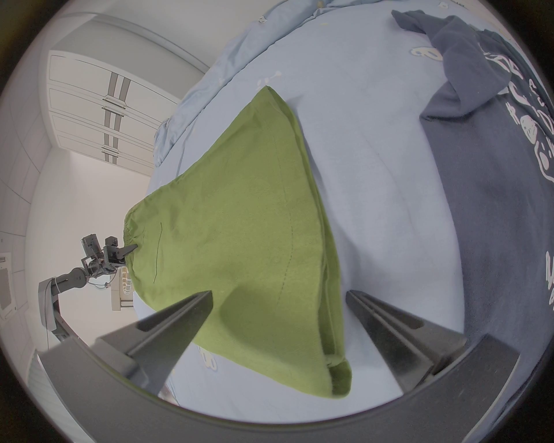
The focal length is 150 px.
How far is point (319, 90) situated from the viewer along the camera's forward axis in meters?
0.117

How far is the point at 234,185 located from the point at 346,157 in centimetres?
10.7

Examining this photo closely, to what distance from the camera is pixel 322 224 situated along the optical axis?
0.088m

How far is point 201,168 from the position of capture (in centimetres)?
19.8

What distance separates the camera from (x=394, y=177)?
0.072 m

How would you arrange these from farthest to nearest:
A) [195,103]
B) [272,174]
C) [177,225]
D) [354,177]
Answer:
[195,103], [177,225], [272,174], [354,177]

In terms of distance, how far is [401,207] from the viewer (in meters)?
0.067

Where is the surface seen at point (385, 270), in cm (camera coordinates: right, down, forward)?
(5.8, 2.6, 6.6)

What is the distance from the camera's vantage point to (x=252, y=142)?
5.74 inches

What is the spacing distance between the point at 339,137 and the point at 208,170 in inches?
6.48

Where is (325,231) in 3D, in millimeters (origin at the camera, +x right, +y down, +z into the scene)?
(31, 6, 89)

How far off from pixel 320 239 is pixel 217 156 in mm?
169

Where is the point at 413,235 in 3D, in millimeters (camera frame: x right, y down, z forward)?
(72, 7, 61)

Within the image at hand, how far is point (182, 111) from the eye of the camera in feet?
1.569

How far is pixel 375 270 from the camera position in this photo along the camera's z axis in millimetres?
70

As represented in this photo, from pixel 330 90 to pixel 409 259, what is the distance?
0.510ft

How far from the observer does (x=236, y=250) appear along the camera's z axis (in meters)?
0.124

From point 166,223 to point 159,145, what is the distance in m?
0.843

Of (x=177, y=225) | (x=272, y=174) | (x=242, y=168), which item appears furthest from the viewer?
(x=177, y=225)

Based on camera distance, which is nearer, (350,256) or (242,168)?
(350,256)

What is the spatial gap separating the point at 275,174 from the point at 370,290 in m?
0.104

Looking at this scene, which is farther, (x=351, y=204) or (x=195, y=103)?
(x=195, y=103)
